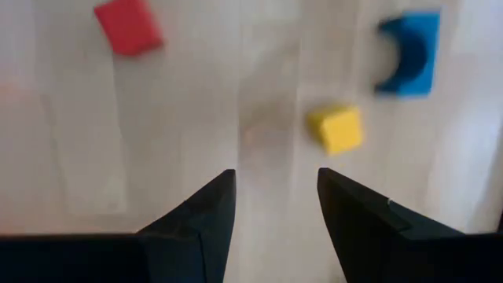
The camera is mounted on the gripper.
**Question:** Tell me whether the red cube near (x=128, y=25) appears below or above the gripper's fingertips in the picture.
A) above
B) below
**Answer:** A) above

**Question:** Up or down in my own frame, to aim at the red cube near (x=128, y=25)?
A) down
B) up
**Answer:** B) up

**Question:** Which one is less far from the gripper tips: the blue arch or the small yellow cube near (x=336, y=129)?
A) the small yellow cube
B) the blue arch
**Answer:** A) the small yellow cube

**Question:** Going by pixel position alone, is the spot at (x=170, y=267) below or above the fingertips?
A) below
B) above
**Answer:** A) below

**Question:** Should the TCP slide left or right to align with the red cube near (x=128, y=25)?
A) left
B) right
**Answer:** A) left

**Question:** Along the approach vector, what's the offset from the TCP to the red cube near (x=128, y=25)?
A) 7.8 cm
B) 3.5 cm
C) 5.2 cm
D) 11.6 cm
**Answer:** A) 7.8 cm

